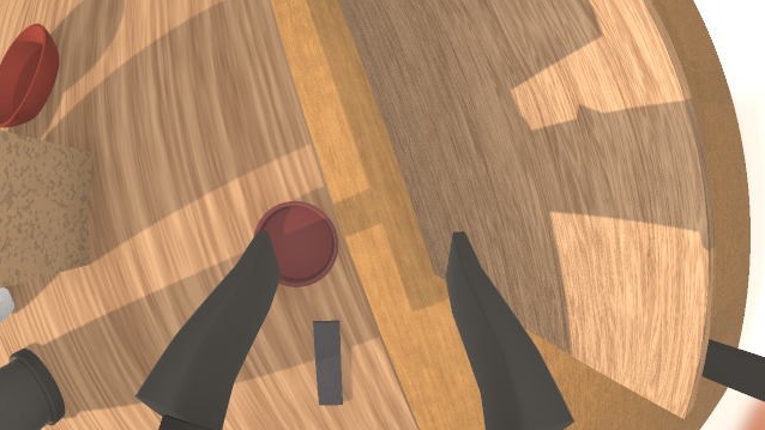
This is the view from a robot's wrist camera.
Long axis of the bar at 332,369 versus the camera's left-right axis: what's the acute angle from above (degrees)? 89 degrees.
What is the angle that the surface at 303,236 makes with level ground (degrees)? 0 degrees.
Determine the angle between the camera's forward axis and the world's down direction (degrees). 10 degrees.
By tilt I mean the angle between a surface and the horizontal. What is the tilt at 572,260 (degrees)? 90 degrees.
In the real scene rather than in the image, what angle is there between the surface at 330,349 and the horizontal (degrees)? 0 degrees.
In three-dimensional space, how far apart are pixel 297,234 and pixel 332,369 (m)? 0.100 m.
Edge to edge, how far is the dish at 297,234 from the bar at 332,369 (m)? 0.028 m.
